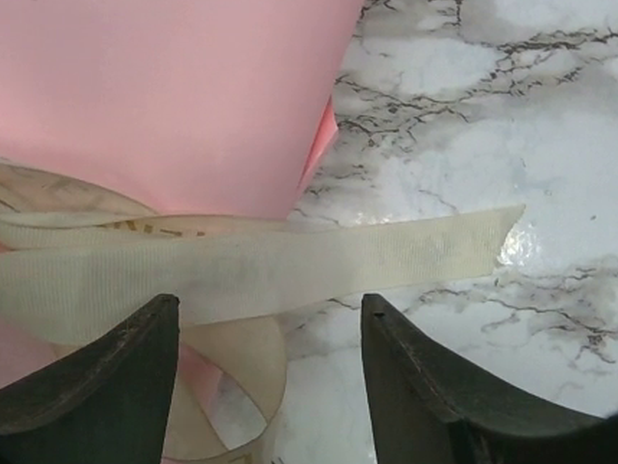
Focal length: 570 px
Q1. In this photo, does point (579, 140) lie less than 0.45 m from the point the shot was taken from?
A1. yes

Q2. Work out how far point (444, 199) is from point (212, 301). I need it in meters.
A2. 0.113 m

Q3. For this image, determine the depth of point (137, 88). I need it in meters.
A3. 0.154 m

